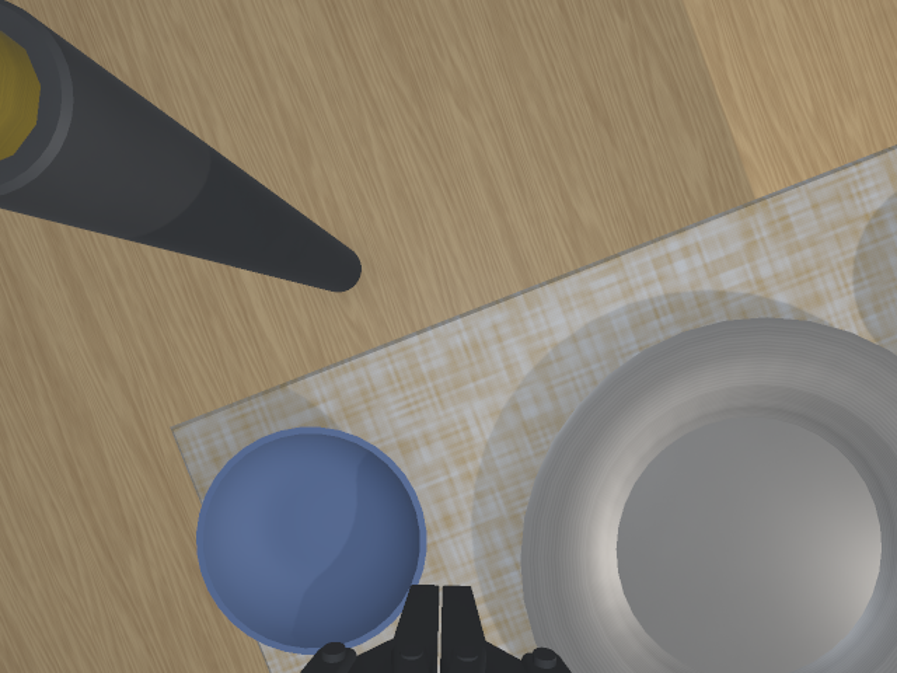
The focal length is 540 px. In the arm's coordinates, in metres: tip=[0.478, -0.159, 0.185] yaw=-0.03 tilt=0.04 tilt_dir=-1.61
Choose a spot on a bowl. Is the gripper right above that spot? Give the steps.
Bowl: pixel (310, 540)
Spot straight below the gripper: (443, 485)
Error right in the picture ~ -0.064 m
Error up in the picture ~ -0.027 m
Picture right, in the arm's axes = (cos(yaw), sin(yaw)) = (cos(-0.03), sin(-0.03)) = (1.000, -0.030)
Picture up, in the arm's axes = (-sin(yaw), cos(yaw)) = (0.030, 1.000)
Move = error right * picture right + error up * picture up = -0.064 * (1.000, -0.030) + (-0.027) * (0.030, 1.000) = (-0.065, -0.025) m
Target = tip + move = (0.478, -0.159) + (-0.065, -0.025) = (0.413, -0.184) m
Length of the move = sqrt((-0.065)**2 + (-0.025)**2) = 0.070 m
Lined up (within 0.02 m)? 0.070 >= 0.02, so no
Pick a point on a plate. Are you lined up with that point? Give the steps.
Plate: pixel (723, 509)
Spot straight below the gripper: (443, 485)
Error right in the picture ~ 0.134 m
Error up in the picture ~ -0.008 m
Picture right, in the arm's axes = (cos(yaw), sin(yaw)) = (cos(-0.03), sin(-0.03)) = (1.000, -0.030)
Picture up, in the arm's axes = (-sin(yaw), cos(yaw)) = (0.030, 1.000)
Move = error right * picture right + error up * picture up = 0.134 * (1.000, -0.030) + (-0.008) * (0.030, 1.000) = (0.134, -0.012) m
Target = tip + move = (0.478, -0.159) + (0.134, -0.012) = (0.612, -0.171) m
Length of the move = sqrt(0.134**2 + (-0.012)**2) = 0.135 m
Lined up (within 0.02 m)? 0.135 >= 0.02, so no
